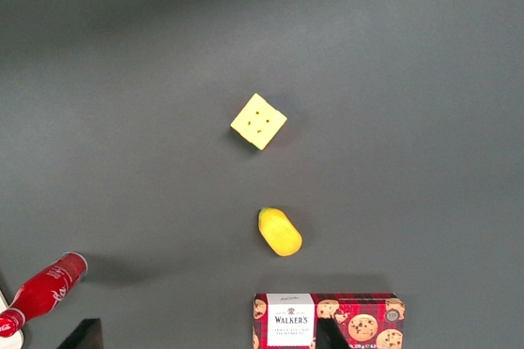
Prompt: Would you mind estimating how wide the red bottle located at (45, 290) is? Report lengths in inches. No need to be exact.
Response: Probably around 2 in.

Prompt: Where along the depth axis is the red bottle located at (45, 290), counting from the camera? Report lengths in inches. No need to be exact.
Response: Around 19 in.

